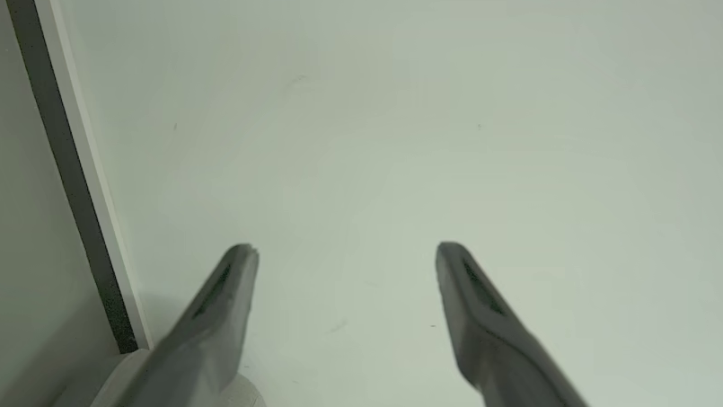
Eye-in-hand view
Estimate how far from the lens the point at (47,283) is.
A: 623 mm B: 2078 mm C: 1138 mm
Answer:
A
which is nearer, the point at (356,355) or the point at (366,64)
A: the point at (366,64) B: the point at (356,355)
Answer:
A
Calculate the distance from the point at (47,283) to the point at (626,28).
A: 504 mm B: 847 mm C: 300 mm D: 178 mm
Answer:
B
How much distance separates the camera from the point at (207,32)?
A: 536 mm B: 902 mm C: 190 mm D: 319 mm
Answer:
A
